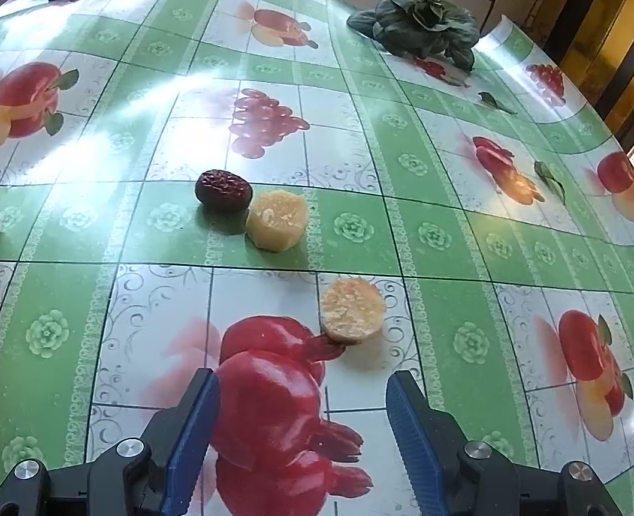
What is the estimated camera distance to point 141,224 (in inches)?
6.79

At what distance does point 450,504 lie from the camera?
60mm

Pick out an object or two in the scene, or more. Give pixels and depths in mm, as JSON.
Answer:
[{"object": "glossy green-checked cloth", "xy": [162, 217], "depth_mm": 178}, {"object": "dark leafy vegetable", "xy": [420, 22], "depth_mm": 382}]

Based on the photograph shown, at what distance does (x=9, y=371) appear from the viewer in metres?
0.111

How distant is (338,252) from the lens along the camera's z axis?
0.616ft

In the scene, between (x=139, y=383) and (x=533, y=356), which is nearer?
(x=139, y=383)

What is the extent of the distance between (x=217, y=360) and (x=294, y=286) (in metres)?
0.050

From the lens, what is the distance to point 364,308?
15.6 centimetres

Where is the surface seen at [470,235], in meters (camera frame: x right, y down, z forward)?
(0.099, -0.016, 0.223)

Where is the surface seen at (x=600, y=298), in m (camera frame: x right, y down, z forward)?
(0.224, 0.026, 0.227)

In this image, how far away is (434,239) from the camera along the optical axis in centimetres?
21.2

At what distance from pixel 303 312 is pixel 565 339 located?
168mm

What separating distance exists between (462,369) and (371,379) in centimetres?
4.9

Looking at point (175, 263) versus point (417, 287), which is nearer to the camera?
point (175, 263)

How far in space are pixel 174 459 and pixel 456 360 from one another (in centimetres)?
13.8

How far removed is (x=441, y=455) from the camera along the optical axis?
2.84 inches

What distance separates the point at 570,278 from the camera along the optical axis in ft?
0.751

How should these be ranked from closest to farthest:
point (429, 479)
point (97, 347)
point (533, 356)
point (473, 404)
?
point (429, 479), point (97, 347), point (473, 404), point (533, 356)
